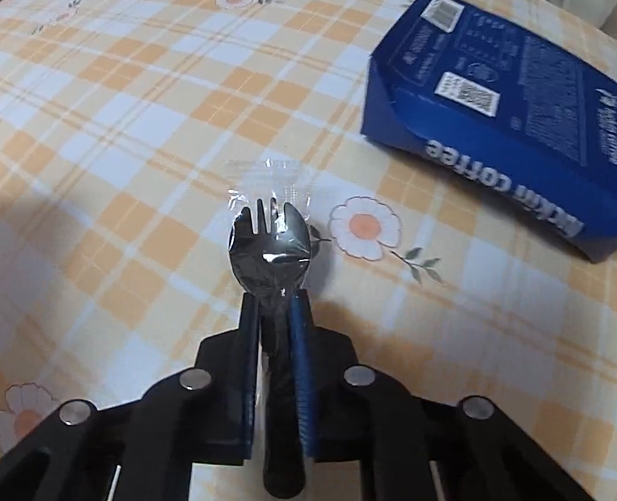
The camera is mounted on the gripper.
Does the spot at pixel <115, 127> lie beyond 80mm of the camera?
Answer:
yes
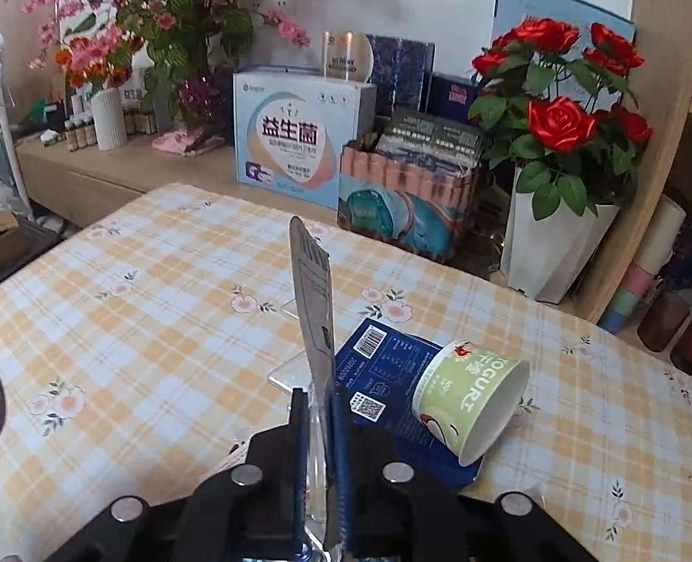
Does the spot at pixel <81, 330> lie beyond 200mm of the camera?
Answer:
yes
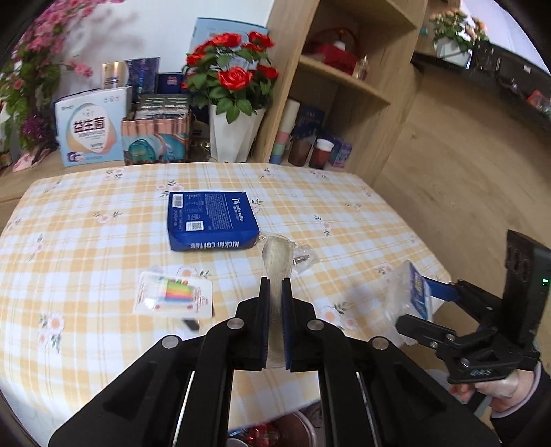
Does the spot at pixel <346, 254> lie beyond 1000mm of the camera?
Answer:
no
